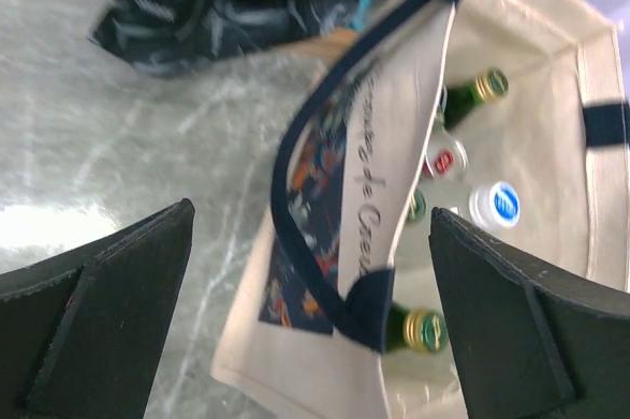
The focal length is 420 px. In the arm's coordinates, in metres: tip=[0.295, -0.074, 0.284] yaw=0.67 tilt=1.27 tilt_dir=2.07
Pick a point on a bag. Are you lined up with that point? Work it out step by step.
Bag: at (301, 348)
Going straight down, the gripper lands at: (177, 271)
Error right in the picture ≈ 0.069 m
Error up in the picture ≈ -0.057 m
Picture right, in the arm's axes = (cos(yaw), sin(yaw)) = (cos(0.67), sin(0.67)) = (0.784, 0.621)
Picture up, in the arm's axes = (-sin(yaw), cos(yaw)) = (-0.621, 0.784)
Move = error right × picture right + error up × picture up = 0.069 × (0.784, 0.621) + (-0.057) × (-0.621, 0.784) = (0.089, -0.002) m
Goal = tip + move = (0.295, -0.074) + (0.089, -0.002) = (0.384, -0.076) m
Length of the move = √(0.089² + (-0.002)²) = 0.089 m
Lined up (within 0.02 m)? 0.089 ≥ 0.02, so no
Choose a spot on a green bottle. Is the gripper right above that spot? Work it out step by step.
Green bottle: at (418, 328)
Going straight down, the gripper lands at: (177, 271)
Error right in the picture ≈ 0.119 m
Error up in the picture ≈ -0.042 m
Picture right, in the arm's axes = (cos(yaw), sin(yaw)) = (cos(0.67), sin(0.67)) = (0.784, 0.621)
Picture up, in the arm's axes = (-sin(yaw), cos(yaw)) = (-0.621, 0.784)
Move = error right × picture right + error up × picture up = 0.119 × (0.784, 0.621) + (-0.042) × (-0.621, 0.784) = (0.119, 0.041) m
Goal = tip + move = (0.295, -0.074) + (0.119, 0.041) = (0.414, -0.033) m
Length of the move = √(0.119² + 0.041²) = 0.126 m
Lined up (within 0.02 m)? 0.126 ≥ 0.02, so no
